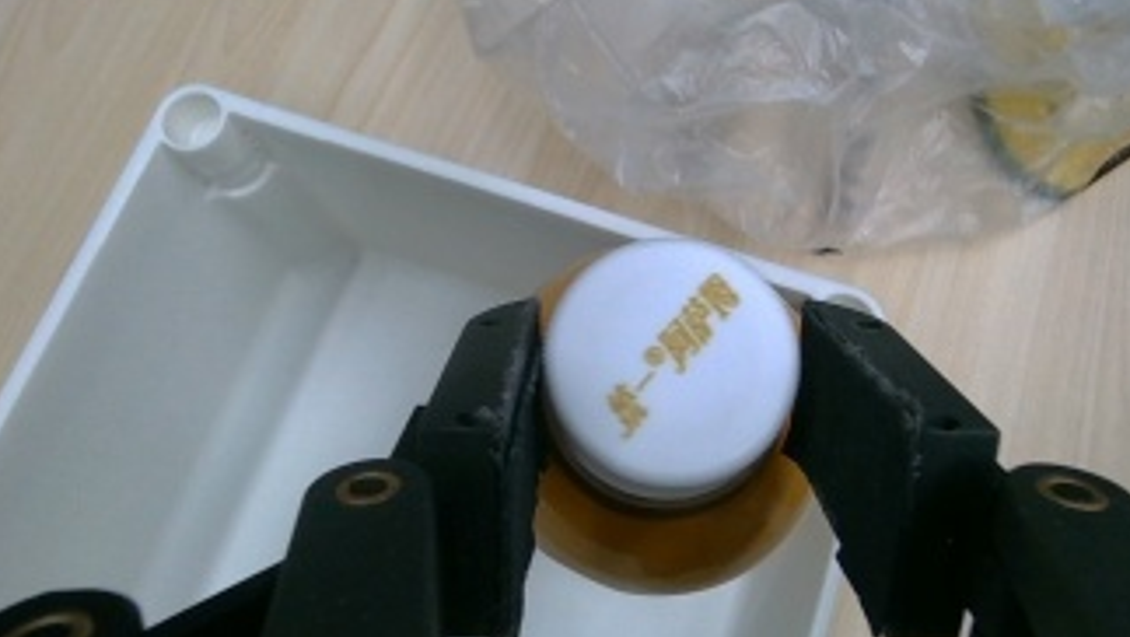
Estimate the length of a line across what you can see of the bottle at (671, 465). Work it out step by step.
Physical size ≈ 4.7 cm
Edges: (670, 590), (675, 243)
Apparent size = √((675 − 670)² + (590 − 243)²) = 347 px
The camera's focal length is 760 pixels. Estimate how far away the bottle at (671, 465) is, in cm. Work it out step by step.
Depth = focal length × physical size / apparent size = 760 × 4.7 / 347 = 10.3 cm
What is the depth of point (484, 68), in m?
0.289
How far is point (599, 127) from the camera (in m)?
0.209
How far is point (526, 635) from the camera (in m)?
0.236
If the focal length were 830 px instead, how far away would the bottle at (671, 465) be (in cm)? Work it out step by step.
Depth = focal length × physical size / apparent size = 830 × 4.7 / 347 = 11.2 cm
